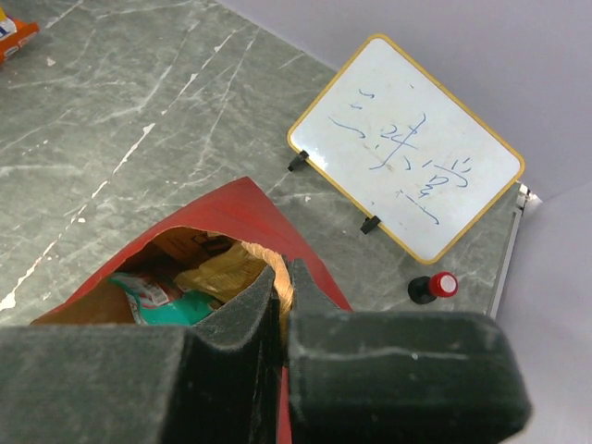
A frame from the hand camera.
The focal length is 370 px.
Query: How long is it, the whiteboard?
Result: roughly 29.7 cm
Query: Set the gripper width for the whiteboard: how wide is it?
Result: roughly 21.0 cm
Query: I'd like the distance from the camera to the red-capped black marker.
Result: roughly 53.1 cm
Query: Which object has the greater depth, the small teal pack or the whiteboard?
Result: the whiteboard
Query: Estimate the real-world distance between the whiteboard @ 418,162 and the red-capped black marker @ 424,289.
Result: roughly 18.7 cm
